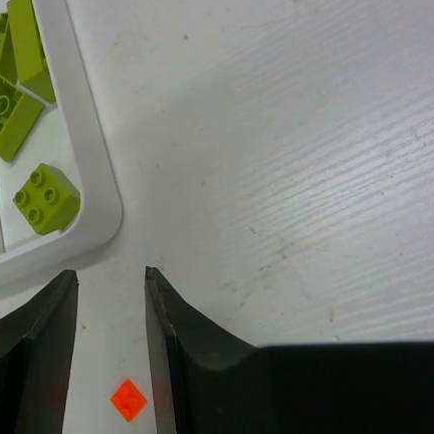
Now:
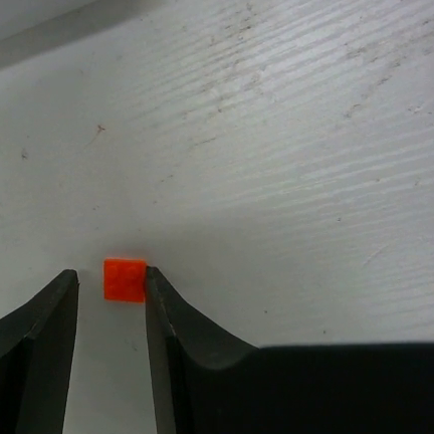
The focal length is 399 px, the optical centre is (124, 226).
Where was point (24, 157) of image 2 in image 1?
hidden
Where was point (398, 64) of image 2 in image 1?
[250, 294]
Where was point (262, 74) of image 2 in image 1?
hidden
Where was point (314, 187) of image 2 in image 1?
hidden
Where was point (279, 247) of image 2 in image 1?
hidden
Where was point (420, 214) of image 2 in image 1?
hidden
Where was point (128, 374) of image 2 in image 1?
out of view
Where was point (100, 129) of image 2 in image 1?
[84, 327]
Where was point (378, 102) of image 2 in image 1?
[242, 317]
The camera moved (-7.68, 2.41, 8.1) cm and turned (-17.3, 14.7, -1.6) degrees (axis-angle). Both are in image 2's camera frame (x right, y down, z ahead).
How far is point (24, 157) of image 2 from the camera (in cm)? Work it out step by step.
Match in image 1: hidden, so can't triangulate
Estimated depth ≈ 15.8 cm
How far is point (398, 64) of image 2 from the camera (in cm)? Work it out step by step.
Match in image 1: (250, 294)
Lens distortion: small
Without the rotation = (250, 294) rotated by (17.3, -14.7, 1.6) degrees = (142, 174)
Parallax in x = 142 − 398 = -256 px
Pixels from centre = 142 − 124 = 18 px
Depth = (focal length × move right − pixels from centre × move ahead) / parallax = (399 × (-7.68) − 18 × 8.1) / (-256) = (-3064.32 − 145.8) / (-256) = -3210.12 / (-256) = 12.5 cm
